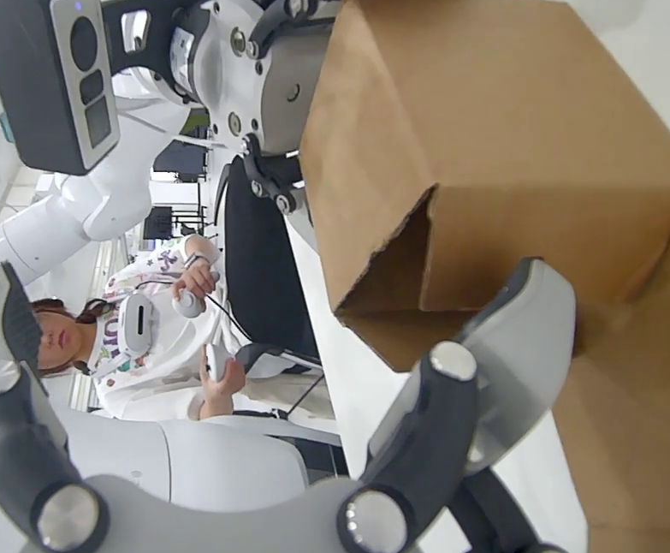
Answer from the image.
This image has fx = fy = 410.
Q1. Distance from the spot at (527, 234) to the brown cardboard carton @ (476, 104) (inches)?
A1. 1.4 inches

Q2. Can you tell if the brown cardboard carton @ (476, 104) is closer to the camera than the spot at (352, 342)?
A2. yep

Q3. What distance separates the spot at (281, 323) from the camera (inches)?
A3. 34.0 inches

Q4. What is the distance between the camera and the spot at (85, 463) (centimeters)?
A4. 41.7 centimeters

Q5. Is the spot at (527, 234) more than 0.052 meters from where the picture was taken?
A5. yep

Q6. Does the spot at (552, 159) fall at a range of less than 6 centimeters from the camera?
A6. nope

